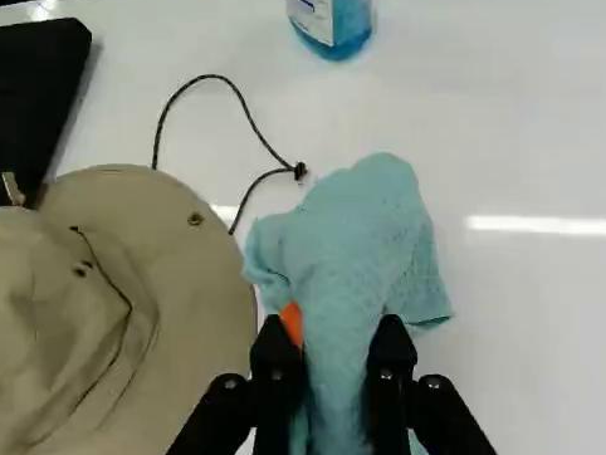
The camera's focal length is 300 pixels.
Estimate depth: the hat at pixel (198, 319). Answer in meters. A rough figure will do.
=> Approx. 0.25m
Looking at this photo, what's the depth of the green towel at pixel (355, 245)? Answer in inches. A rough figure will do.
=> Approx. 4in
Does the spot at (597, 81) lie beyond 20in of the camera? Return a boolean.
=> False
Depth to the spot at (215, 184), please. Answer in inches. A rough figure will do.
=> Approx. 12in
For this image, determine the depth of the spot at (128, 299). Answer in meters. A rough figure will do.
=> Approx. 0.24m
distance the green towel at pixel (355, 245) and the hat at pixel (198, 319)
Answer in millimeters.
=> Approx. 186mm
